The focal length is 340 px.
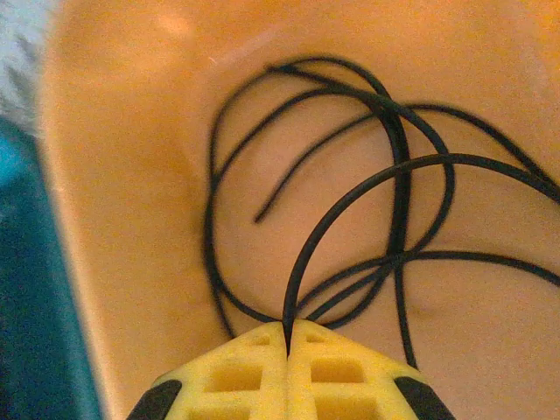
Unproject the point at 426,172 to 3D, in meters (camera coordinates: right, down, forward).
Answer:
(0.051, -0.013, 0.122)

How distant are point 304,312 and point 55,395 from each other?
0.565 ft

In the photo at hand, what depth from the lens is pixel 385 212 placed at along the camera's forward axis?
12.7 centimetres

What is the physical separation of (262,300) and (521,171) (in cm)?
10.7

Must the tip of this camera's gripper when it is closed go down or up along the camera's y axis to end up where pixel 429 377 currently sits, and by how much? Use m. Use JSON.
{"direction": "down", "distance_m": 0.026}

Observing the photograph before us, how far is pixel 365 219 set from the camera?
0.426ft

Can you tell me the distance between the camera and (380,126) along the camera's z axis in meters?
0.13

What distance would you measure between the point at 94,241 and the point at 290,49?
0.10 m

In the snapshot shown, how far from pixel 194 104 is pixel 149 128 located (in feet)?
0.08

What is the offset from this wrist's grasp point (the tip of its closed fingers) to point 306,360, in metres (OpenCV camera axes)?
(0.004, -0.005, -0.023)

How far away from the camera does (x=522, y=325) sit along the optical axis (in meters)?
0.11

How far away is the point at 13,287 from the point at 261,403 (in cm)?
22.4

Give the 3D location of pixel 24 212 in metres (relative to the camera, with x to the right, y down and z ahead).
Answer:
(-0.154, 0.001, 0.201)

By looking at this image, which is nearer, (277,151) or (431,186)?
(431,186)

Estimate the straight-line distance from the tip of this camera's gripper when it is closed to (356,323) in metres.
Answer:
0.05

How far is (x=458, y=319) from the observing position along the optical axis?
0.12m

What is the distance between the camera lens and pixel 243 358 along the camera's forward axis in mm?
71

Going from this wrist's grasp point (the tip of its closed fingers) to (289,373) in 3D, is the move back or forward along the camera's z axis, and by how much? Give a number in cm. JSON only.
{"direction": "back", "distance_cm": 2.8}

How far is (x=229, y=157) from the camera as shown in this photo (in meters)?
0.15

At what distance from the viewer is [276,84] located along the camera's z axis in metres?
0.14

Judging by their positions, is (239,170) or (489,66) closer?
(489,66)

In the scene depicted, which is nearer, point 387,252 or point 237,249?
point 387,252

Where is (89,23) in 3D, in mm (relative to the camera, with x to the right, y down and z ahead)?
(-59, -58, 104)

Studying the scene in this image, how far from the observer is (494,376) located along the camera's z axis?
116 millimetres

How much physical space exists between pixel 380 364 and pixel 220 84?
12.5 cm
